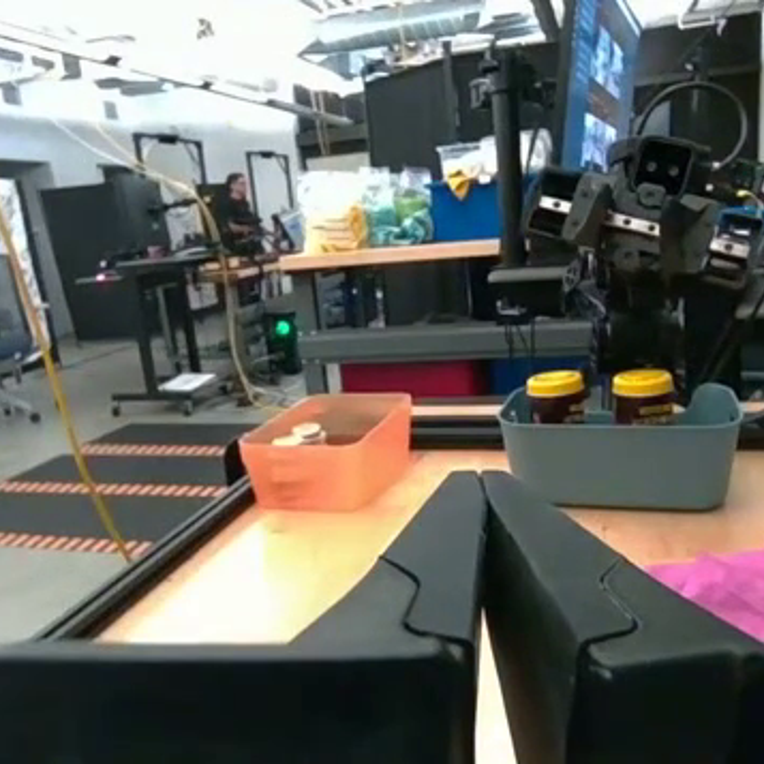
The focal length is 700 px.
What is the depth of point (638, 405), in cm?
61.3
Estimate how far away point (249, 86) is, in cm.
539.2
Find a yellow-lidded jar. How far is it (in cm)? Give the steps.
Position in the image: (555, 386)
Edges: (529, 396), (585, 396)
Apparent size = 585 - 529 = 56 px
Actual size ~ 4.8 cm
Distance = focal length * actual size / apparent size = 700 * 4.8 / 56 = 60.0 cm
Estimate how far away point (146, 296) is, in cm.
456.8
